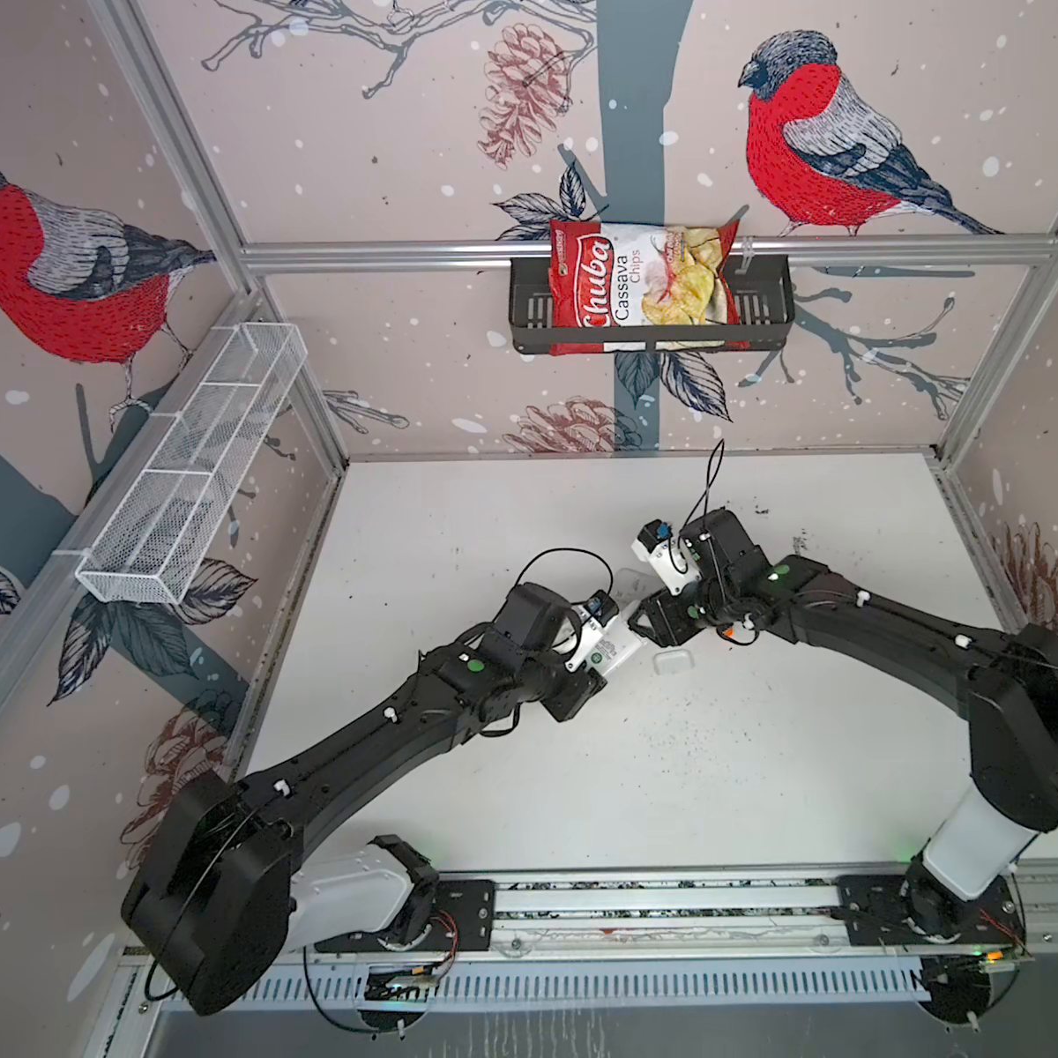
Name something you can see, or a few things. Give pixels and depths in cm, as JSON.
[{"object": "red cassava chips bag", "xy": [605, 275], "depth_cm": 88.5}, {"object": "black wire basket", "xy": [766, 300], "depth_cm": 96.0}]
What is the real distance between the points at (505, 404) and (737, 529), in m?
0.642
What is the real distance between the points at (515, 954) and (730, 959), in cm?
24.2
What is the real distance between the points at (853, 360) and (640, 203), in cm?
47.4
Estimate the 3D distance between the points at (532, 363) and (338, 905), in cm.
84.6
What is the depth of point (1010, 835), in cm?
52.8
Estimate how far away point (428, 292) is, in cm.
102.6
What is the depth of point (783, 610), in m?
0.618
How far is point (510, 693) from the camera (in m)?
0.612
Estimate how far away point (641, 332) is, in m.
0.909
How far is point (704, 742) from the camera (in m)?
0.880
